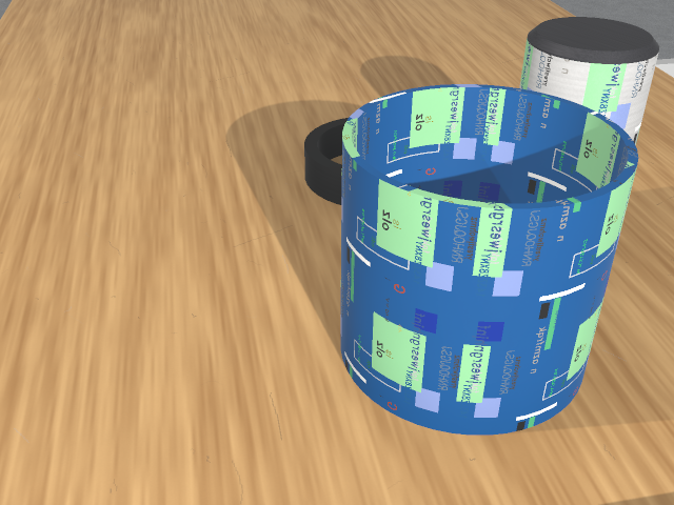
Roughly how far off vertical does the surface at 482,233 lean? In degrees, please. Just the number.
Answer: 0
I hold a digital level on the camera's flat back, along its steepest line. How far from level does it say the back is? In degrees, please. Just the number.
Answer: 57
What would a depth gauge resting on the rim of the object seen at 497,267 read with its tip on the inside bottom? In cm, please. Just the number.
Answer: 10.5
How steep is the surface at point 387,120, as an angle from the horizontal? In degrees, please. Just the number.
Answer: 90
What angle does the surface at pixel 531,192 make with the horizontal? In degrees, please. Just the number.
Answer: 90
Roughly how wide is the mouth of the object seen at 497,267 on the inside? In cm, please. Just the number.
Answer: 11.0
